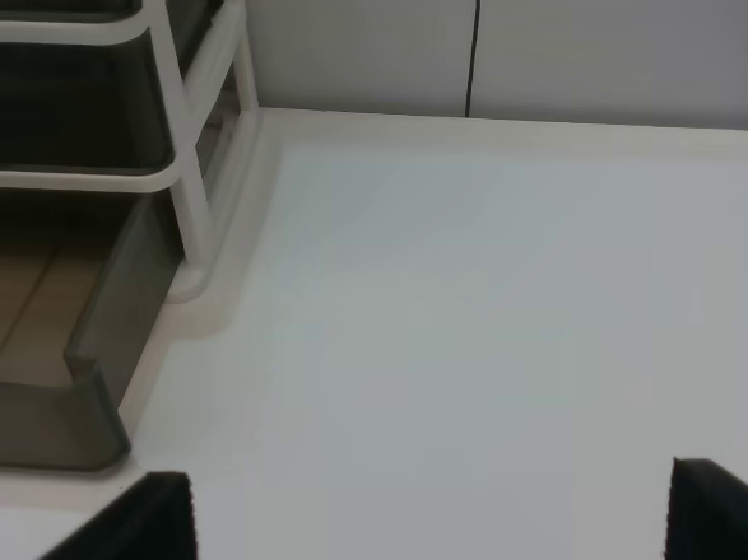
L/R offset to the bottom drawer seen at (89, 260): Left 19.7 centimetres
the bottom drawer seen at (89, 260) camera depth: 47.5 centimetres
